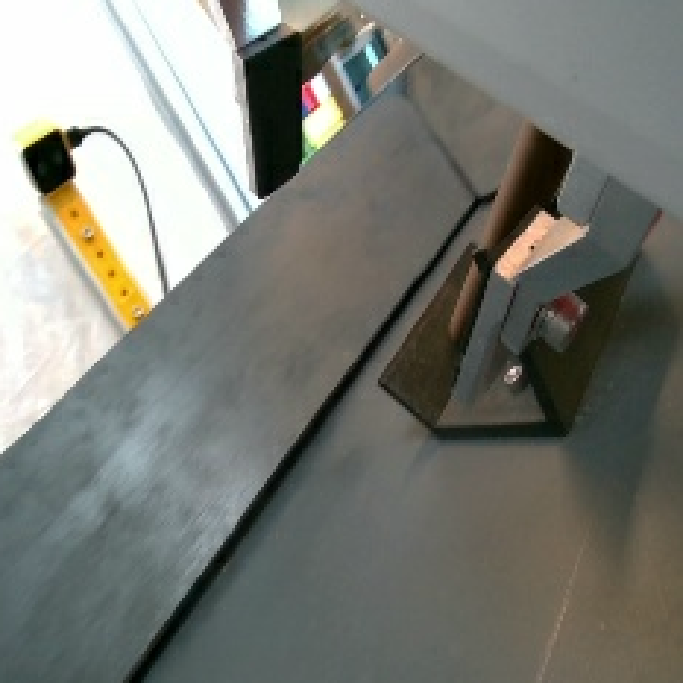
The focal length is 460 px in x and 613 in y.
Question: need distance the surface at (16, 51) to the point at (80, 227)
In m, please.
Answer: 0.168

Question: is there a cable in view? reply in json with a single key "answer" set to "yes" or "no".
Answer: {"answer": "yes"}

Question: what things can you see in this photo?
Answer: there's a dark grey surface with a raised edge, an angular grey bracket-like part, a yellow strip with holes, a small black box on it and a dark cable.

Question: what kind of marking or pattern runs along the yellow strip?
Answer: it has a row of small round holes along it, with a couple of shiny screws.

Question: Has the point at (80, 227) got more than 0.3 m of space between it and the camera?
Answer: Yes

